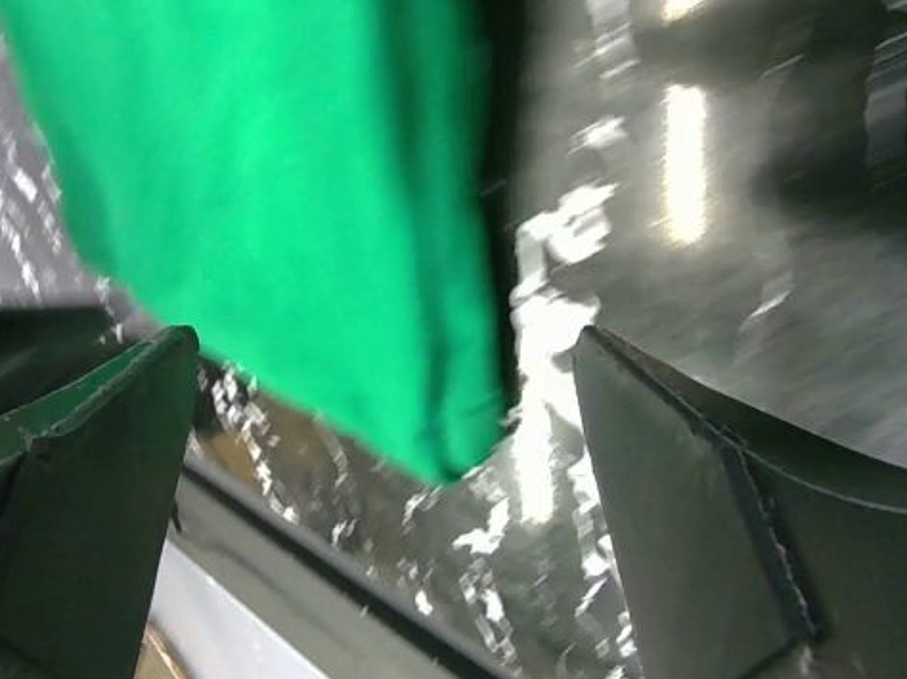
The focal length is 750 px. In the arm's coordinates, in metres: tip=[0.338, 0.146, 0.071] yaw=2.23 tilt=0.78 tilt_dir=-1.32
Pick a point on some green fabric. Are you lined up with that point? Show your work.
Green fabric: pixel (228, 8)
Where the gripper would land if lowered vertically: (560, 212)
Error right in the image ≈ -0.096 m
Error up in the image ≈ 0.040 m
Image right, in the arm's axes = (cos(yaw), sin(yaw)) = (cos(2.23), sin(2.23)) = (-0.612, 0.790)
Image up, in the arm's axes = (-sin(yaw), cos(yaw)) = (-0.790, -0.612)
Move = error right × image right + error up × image up = -0.096 × (-0.612, 0.790) + 0.040 × (-0.790, -0.612) = (0.027, -0.100) m
New position = tip + move = (0.338, 0.146) + (0.027, -0.100) = (0.365, 0.046) m
Length of the move = √(0.027² + (-0.100)²) = 0.104 m
Lined up (within 0.02 m)? 0.104 ≥ 0.02, so no
